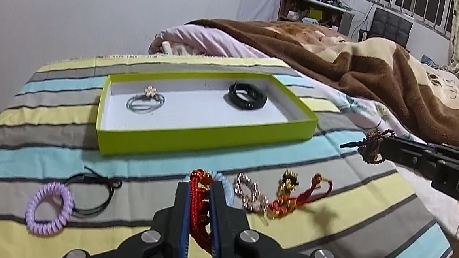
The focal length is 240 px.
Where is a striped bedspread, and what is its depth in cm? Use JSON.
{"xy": [49, 138], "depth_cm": 26.2}
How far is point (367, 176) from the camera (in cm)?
25.8
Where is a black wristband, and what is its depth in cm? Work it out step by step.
Position in the image: (257, 97)
Endpoints: (229, 86), (262, 107)
Size in the image = sqrt((262 - 229)**2 + (107 - 86)**2) = 39 px
True size ~ 6.3 cm
Distance from the camera = focal length * true size / size in the image = 240 * 6.3 / 39 = 38.8 cm
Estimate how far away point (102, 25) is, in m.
1.218
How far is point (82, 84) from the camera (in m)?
0.390
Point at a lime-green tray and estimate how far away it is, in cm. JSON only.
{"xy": [117, 136], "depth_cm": 24.2}
